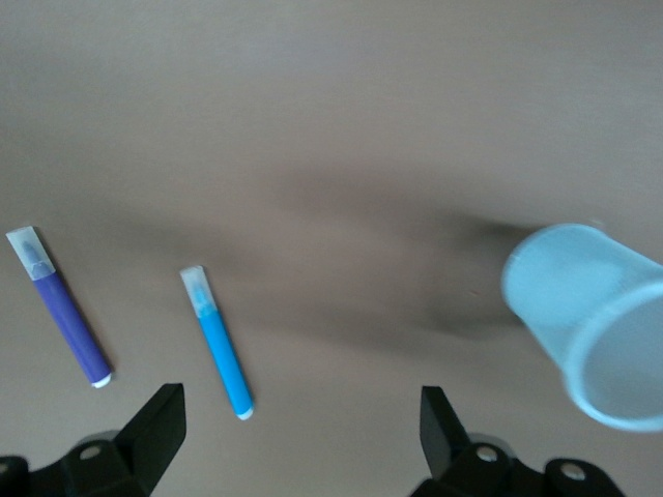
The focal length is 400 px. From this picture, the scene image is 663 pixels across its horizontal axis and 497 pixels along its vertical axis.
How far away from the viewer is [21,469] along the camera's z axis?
0.100 meters

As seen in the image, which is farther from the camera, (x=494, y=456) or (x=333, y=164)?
(x=333, y=164)

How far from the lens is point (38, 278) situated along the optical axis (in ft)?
0.907

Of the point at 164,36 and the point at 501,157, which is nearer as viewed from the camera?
the point at 164,36

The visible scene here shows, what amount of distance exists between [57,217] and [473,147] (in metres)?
0.282

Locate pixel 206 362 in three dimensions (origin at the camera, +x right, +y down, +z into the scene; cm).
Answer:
(-10.0, 8.9, 31.5)

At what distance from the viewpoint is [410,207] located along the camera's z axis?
0.268 metres

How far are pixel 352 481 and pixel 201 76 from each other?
1.151 ft

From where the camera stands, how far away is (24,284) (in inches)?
11.45

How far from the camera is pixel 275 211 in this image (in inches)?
10.63

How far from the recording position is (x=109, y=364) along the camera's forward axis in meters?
0.316

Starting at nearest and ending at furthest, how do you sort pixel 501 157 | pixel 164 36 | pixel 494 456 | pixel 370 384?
pixel 494 456
pixel 164 36
pixel 501 157
pixel 370 384

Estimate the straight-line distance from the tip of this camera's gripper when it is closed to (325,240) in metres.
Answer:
0.131

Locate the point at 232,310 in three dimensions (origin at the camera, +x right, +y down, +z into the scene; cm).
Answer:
(-7.5, 4.5, 29.7)

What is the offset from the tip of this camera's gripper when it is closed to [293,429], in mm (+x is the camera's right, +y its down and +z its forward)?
(-23, 92, 175)

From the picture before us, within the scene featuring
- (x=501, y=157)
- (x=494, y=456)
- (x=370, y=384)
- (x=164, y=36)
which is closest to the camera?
(x=494, y=456)

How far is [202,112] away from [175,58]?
0.109ft

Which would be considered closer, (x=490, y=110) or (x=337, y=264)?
(x=490, y=110)

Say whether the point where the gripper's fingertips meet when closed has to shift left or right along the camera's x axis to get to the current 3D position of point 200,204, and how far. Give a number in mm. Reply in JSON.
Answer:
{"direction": "left", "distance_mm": 79}

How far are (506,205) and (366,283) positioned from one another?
108mm

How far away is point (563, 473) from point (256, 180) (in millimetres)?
221

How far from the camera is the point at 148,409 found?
12.8cm

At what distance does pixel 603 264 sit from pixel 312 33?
0.681 ft

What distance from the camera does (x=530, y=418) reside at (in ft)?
1.092

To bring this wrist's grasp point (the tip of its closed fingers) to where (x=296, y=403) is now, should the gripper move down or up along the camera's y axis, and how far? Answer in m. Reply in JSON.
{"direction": "down", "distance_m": 0.066}

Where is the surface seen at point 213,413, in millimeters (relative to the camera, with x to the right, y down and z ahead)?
(-100, 137, 333)

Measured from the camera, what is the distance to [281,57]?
236 millimetres
